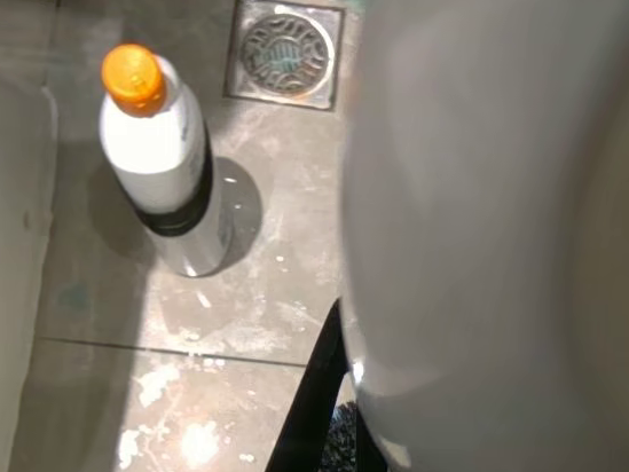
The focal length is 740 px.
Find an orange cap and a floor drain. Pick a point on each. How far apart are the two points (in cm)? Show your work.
Orange cap: pixel (132, 78), depth ~ 38.3 cm
Floor drain: pixel (287, 47), depth ~ 67.7 cm
Gap across the image ~ 14.2 cm
Depth gap = 67.7 - 38.3 = 29.4 cm
Distance = sqrt(gap across the image**2 + depth gap**2) = sqrt(14.2**2 + 29.4**2) = 32.6 cm
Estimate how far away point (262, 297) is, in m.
0.646
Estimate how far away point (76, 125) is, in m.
0.644
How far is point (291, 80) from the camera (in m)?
0.674
